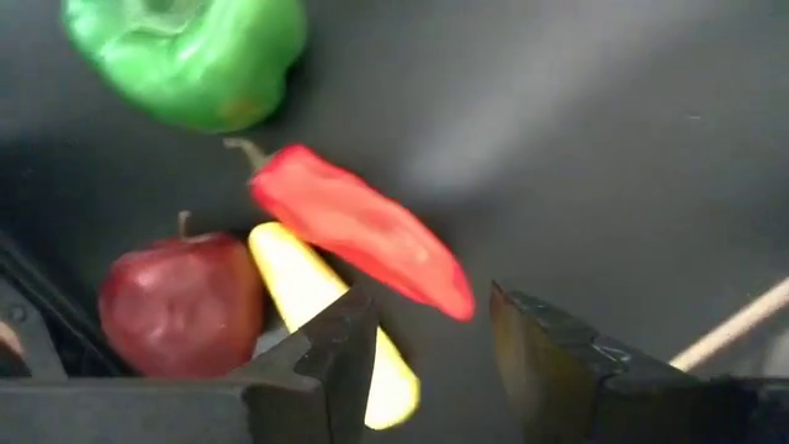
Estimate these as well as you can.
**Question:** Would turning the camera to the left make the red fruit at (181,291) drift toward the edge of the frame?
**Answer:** no

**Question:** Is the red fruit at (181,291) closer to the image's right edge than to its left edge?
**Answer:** no

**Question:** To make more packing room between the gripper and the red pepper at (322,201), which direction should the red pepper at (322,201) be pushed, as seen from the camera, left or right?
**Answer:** left

